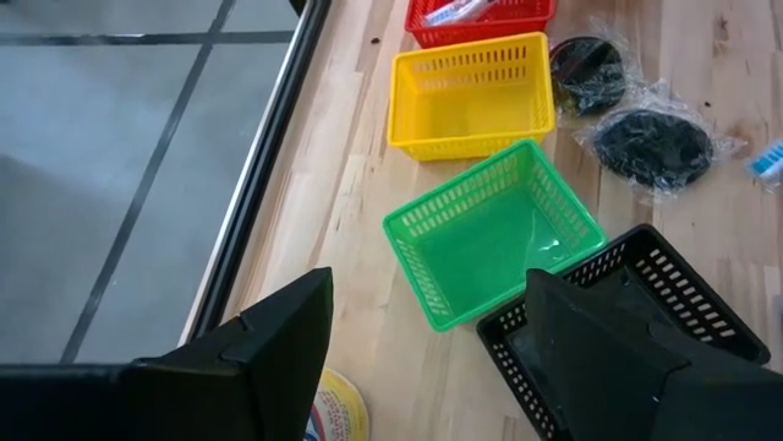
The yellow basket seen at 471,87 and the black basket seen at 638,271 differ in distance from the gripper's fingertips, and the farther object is the yellow basket.
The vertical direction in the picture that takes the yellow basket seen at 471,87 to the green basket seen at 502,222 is down.
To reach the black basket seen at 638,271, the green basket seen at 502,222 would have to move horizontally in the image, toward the right.
